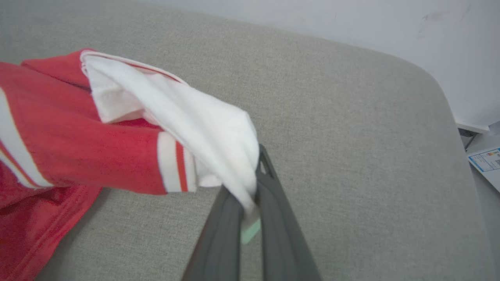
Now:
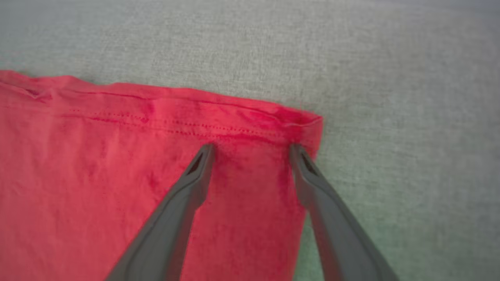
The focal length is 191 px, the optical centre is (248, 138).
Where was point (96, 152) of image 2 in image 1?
[139, 36]
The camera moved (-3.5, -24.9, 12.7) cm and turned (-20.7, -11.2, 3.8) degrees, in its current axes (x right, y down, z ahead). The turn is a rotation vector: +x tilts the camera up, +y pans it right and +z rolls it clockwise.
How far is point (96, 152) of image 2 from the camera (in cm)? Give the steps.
In image 1: (139, 36)
Lens distortion: small
Without the rotation = (139, 36) rotated by (20.7, 11.2, -3.8) degrees = (150, -51)
Shift in y = -51 - 152 = -203 px
Pixels from centre = -51 - 138 = -189 px
Depth = (focal length × move down - pixels from centre × move ahead) / shift = (191 × (-24.9) - (-189) × 12.7) / (-203) = (-4755.9 - (-2400.3)) / (-203) = -2355.6 / (-203) = 11.6 cm
